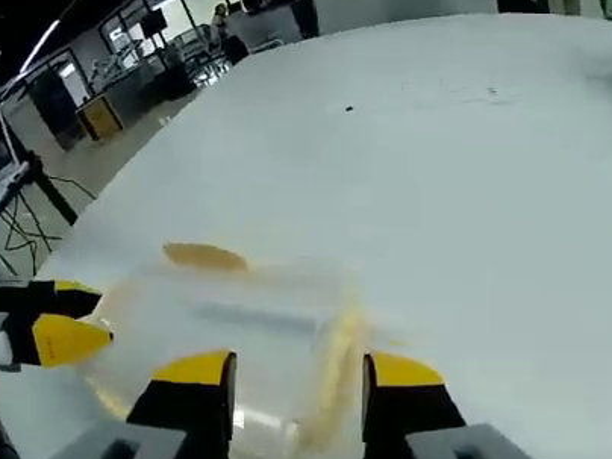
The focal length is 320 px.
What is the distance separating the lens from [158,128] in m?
3.144

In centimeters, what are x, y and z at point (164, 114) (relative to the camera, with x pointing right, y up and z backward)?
(-176.9, 141.3, -351.3)

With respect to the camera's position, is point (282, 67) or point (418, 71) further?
point (282, 67)

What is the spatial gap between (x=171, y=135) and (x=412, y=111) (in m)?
0.513

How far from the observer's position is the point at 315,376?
0.188 metres

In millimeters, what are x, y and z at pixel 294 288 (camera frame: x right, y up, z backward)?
(-9, -46, -245)

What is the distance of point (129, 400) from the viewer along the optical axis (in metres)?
0.205

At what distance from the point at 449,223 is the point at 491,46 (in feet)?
1.646

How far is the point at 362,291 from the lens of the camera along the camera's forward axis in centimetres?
22.4

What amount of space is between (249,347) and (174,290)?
0.358 ft

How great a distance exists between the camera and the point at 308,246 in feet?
0.895

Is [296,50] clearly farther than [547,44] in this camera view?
Yes

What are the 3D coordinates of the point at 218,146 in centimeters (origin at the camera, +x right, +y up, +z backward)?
(-14.2, 13.5, -49.4)

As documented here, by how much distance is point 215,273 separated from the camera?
0.919 feet

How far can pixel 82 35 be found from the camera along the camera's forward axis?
3943 millimetres

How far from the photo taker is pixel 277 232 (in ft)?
0.976

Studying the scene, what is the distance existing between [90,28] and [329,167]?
652.7 cm

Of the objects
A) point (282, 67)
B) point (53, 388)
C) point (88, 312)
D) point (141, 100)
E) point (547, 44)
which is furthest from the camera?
point (141, 100)

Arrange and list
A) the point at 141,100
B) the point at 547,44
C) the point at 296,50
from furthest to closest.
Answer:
the point at 141,100, the point at 296,50, the point at 547,44

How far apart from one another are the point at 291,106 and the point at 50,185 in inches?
26.03

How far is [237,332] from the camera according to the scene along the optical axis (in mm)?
232

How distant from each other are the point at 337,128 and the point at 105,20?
635.9 cm

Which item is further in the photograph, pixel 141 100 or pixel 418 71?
pixel 141 100
